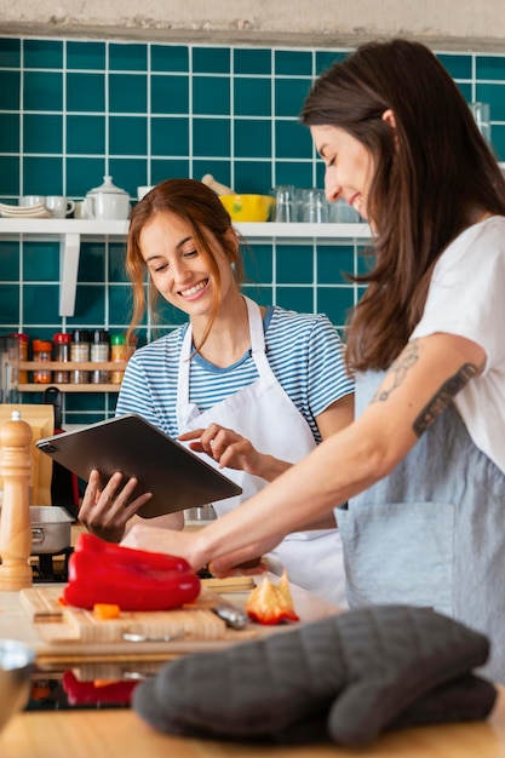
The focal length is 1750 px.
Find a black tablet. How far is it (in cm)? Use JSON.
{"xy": [141, 461], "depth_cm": 226.7}
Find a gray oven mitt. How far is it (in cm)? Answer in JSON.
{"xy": [321, 678], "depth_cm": 138.1}
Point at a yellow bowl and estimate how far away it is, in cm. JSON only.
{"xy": [248, 207], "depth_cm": 406.2}
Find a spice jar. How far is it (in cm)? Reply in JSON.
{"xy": [80, 355], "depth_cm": 414.6}
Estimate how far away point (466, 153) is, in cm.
194.7
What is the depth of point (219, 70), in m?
4.248
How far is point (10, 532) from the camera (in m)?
2.089
